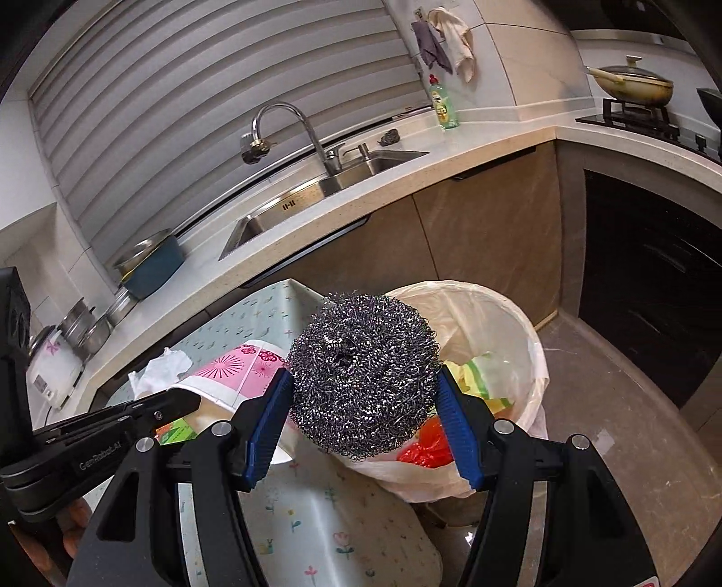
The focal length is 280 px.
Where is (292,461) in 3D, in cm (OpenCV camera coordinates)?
(-6.2, 13.8, 21.1)

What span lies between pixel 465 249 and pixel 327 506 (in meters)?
0.633

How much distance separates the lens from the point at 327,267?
579mm

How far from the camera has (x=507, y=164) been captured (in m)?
0.567

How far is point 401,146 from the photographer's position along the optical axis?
813 millimetres

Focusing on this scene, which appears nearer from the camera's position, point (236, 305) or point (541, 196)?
point (236, 305)

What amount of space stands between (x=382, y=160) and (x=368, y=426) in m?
0.913

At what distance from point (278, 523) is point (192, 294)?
48.0 centimetres

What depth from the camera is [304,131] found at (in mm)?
924

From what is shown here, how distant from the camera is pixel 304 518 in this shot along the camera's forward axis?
0.545ft

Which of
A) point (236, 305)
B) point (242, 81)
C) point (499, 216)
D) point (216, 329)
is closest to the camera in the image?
point (216, 329)

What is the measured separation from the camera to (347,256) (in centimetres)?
58.0

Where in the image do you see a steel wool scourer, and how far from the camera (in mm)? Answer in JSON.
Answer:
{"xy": [361, 375], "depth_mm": 97}

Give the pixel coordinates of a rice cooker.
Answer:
(51, 365)

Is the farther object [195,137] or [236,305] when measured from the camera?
[195,137]

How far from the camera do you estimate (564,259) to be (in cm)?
80.1

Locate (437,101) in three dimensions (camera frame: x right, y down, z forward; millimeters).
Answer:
(269, -725, 785)

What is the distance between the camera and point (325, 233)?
1.719ft
